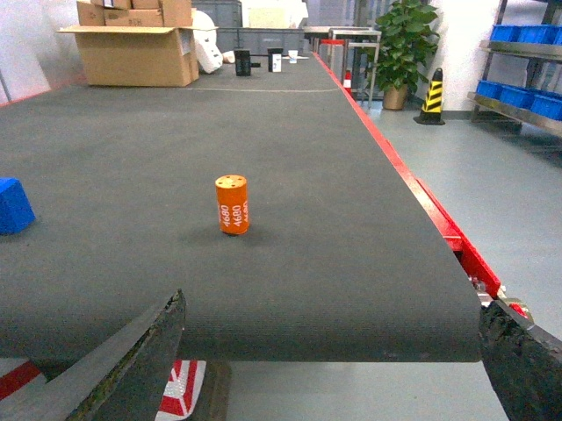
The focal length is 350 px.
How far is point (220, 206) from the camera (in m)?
0.512
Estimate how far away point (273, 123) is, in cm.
109.2
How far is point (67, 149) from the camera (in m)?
0.867
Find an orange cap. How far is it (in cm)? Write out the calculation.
Position in the image: (231, 186)
Opposite edges: (230, 174), (235, 234)
Apparent span = sqrt((235 - 230)^2 + (234 - 174)^2) = 60 px
Physical span ≈ 8.9 cm
Distance = focal length * physical span / apparent span = 350 * 8.9 / 60 = 51.9 cm
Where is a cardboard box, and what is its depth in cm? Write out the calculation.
Position in the image: (90, 13)
Opposite edges: (77, 13), (103, 13)
Apparent span = 103 - 77 = 26 px
Physical span ≈ 11.4 cm
Distance = focal length * physical span / apparent span = 350 * 11.4 / 26 = 153.5 cm
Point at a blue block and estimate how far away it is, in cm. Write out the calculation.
Position in the image: (16, 212)
Opposite edges: (17, 180), (17, 232)
Apparent span = 232 - 180 = 52 px
Physical span ≈ 8.0 cm
Distance = focal length * physical span / apparent span = 350 * 8.0 / 52 = 53.8 cm
